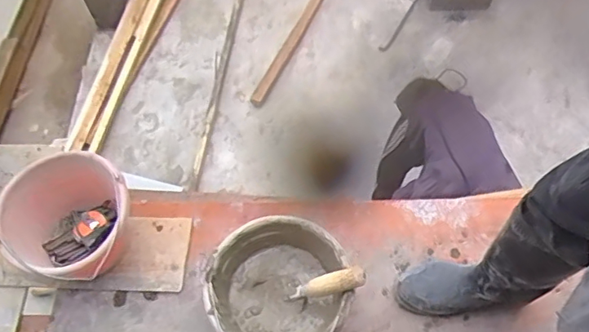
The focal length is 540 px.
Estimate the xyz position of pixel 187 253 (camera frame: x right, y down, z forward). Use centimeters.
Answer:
(-22.8, 18.5, 113.3)

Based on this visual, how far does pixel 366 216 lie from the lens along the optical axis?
3.788ft

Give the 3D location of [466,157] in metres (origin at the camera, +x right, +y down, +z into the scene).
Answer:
(0.704, -0.033, 2.214)

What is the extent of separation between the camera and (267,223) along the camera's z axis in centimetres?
96.8

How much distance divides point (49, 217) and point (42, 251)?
7.9 centimetres

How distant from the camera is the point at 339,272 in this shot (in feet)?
2.846

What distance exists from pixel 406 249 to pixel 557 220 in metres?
0.459

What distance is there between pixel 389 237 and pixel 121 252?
1.835ft

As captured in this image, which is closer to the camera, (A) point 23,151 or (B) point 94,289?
(B) point 94,289

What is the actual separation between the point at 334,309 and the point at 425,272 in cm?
20.7

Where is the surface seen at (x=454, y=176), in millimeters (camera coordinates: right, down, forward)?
(646, 43, 2174)

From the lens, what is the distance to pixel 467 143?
7.384 ft

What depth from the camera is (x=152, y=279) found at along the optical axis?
1.075 m

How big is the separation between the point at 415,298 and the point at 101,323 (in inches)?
24.17

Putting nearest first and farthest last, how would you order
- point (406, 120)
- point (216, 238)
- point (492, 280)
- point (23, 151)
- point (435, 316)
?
point (492, 280) < point (435, 316) < point (216, 238) < point (23, 151) < point (406, 120)

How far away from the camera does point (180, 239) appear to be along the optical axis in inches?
45.26

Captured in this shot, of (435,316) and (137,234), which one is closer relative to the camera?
(435,316)

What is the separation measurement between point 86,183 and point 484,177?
5.199 feet

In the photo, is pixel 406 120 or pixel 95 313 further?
pixel 406 120

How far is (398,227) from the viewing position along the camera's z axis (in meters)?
1.131

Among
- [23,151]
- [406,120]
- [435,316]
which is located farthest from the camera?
[406,120]

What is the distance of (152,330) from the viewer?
1040 mm

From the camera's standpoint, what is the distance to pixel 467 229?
1.125 m
